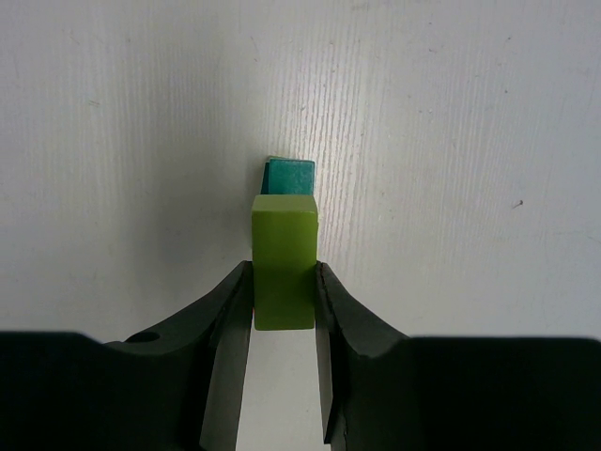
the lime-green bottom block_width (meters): 0.023
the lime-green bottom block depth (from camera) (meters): 0.132
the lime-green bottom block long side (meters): 0.053
